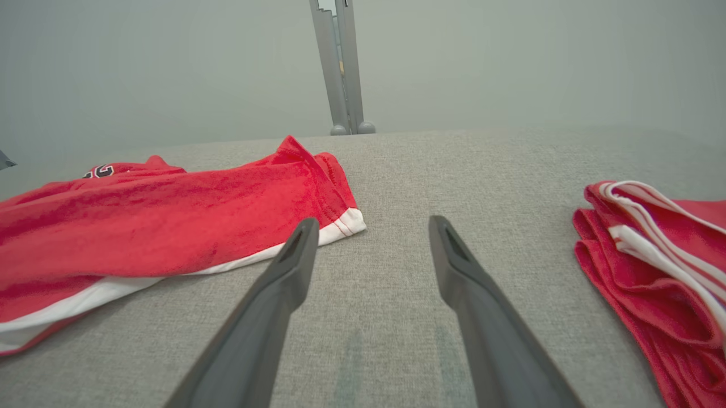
Measured from the camera, the farther of the surface at 107,254 and the surface at 675,262 is the surface at 107,254.
Measured from the camera, the farther of the surface at 284,212 and the surface at 528,24 is the surface at 528,24.
Measured from the camera, the farther of the surface at 306,182 and the surface at 546,145 is the surface at 546,145.
The camera's distance to the surface at 637,145 comes out to 283 millimeters.
The straight-line distance between the surface at 306,182 and the surface at 637,145 is 342 millimeters.
The distance from the surface at 284,212 to the surface at 675,262 is 231 millimeters.
